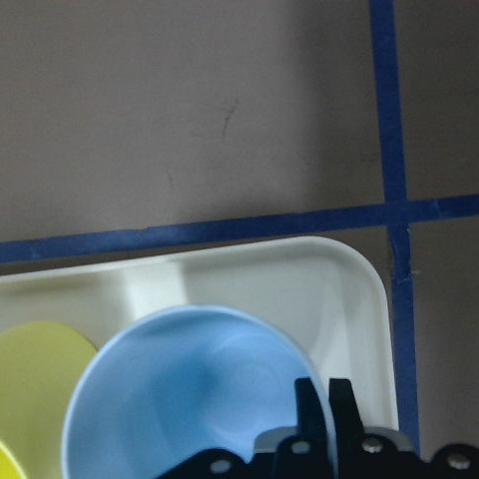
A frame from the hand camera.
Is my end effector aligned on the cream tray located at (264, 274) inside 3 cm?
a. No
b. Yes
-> a. No
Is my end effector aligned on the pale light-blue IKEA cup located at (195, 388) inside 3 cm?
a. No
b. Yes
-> a. No
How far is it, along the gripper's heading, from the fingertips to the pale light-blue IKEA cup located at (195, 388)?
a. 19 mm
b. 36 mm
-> b. 36 mm
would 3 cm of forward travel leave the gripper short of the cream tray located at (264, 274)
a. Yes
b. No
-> a. Yes
